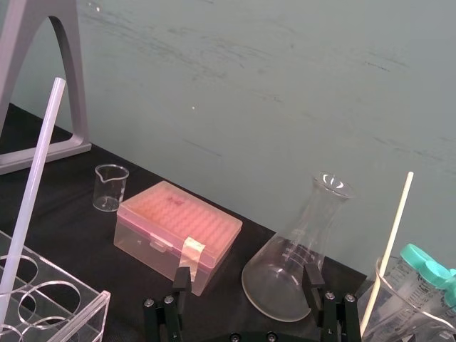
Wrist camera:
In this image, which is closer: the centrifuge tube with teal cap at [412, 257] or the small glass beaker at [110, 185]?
The centrifuge tube with teal cap
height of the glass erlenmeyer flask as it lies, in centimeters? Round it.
About 15 cm
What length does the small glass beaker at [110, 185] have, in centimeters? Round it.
About 6 cm
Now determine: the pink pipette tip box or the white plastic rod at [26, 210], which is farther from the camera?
The pink pipette tip box
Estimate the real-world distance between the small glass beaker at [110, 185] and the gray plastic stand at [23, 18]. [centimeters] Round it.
About 20 cm
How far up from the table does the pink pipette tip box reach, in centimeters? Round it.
About 6 cm
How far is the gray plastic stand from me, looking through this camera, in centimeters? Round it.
About 30 cm
